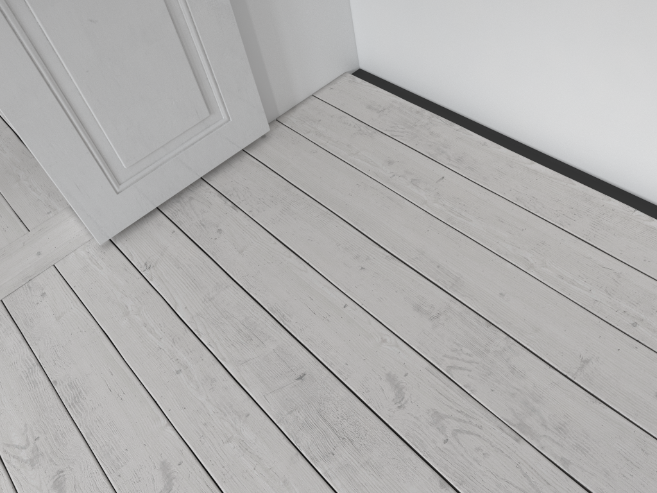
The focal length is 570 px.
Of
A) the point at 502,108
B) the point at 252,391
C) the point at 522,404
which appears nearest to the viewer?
the point at 522,404

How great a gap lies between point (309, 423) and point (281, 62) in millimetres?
1205

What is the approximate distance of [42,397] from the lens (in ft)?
4.70

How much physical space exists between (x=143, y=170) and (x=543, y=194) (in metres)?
1.15

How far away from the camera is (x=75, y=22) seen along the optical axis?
1354 millimetres

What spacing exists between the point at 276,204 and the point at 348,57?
0.71 meters

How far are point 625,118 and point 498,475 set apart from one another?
0.92 meters

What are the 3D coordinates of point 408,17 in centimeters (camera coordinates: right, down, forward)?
(25, -72, 180)

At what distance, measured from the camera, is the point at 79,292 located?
1.64 metres

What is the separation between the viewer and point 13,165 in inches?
83.1

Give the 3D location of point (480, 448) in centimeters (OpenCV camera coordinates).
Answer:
(31, 42, 116)

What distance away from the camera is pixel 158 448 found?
1.29 metres

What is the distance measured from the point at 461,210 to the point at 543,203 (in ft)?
0.71

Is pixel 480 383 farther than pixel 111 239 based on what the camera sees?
No

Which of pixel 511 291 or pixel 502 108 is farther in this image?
pixel 502 108

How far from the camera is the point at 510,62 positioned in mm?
1596

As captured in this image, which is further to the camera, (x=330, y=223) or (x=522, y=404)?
(x=330, y=223)

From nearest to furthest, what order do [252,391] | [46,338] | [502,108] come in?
[252,391], [46,338], [502,108]

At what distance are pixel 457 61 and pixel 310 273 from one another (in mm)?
811

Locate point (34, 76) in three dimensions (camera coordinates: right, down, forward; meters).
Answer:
(-0.70, -0.40, 1.35)

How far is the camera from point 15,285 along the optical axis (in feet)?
5.58

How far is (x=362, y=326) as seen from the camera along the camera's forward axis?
4.60 feet

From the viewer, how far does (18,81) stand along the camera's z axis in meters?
1.33
